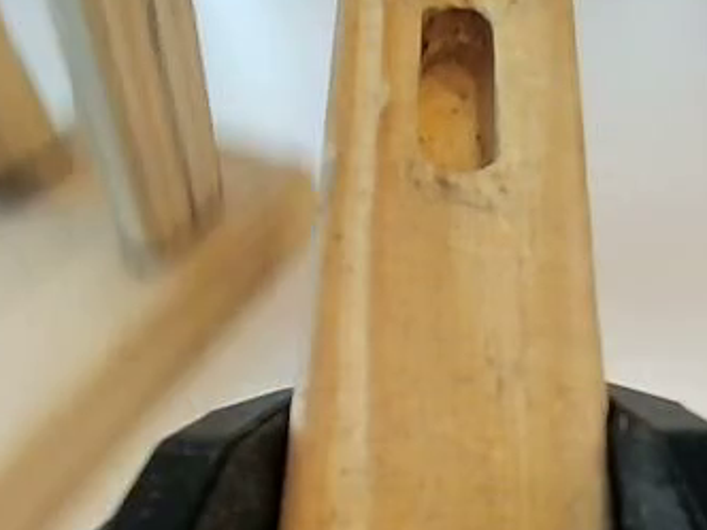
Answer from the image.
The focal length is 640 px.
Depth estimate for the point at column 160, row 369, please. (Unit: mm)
Close to 217 millimetres.
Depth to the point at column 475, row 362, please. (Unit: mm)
About 80 millimetres from the camera.
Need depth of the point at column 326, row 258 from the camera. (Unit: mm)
That's 91 millimetres.
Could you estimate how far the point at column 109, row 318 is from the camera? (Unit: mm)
Around 222 millimetres.
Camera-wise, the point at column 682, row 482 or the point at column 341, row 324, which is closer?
The point at column 682, row 482 is in front.
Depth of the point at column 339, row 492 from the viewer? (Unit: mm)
Maybe 73 millimetres.
